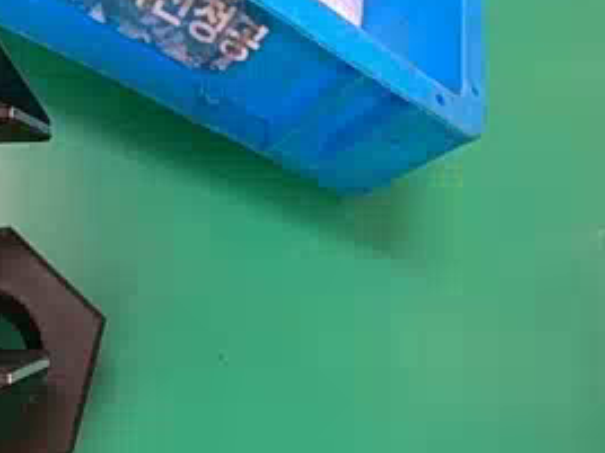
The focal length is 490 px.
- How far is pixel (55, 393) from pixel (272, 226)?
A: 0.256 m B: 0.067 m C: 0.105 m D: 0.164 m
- D
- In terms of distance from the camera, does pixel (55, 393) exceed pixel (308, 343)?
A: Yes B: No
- B
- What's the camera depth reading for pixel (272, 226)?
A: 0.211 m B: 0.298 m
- B
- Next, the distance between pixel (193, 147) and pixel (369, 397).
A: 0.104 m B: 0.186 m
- B
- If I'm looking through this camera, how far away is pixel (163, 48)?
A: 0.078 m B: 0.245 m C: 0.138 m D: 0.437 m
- B
